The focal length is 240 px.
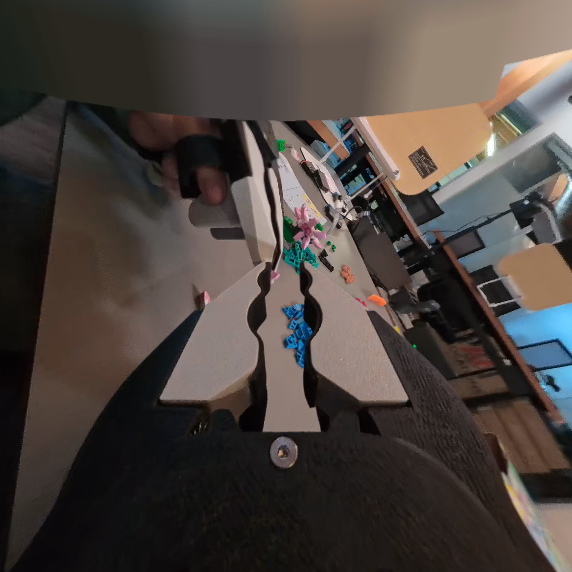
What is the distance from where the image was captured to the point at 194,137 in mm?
148

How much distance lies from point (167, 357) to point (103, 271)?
4.81 inches

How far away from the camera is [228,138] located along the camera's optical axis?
144 millimetres

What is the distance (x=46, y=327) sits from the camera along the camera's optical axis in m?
0.126

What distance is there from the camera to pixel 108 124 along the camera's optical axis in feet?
0.641

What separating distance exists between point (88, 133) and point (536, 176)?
478.2 centimetres

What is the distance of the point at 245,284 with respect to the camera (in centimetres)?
11.2

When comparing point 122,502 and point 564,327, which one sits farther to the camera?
point 564,327

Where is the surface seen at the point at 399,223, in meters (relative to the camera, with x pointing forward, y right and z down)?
(1.890, 0.893, -0.494)

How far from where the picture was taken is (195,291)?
0.672 ft

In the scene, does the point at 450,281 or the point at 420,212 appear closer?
the point at 450,281

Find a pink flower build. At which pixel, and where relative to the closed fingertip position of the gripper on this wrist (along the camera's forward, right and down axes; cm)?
[306, 229], offset (17.3, 2.8, -6.4)

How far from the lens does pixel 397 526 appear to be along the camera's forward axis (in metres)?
0.041

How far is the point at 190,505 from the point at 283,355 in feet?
0.676

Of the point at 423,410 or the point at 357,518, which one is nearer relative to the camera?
the point at 357,518

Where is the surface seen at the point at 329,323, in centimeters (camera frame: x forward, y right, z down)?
(8.9, 1.6, 1.4)

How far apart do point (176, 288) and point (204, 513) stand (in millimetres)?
172

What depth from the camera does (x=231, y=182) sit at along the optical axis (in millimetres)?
149
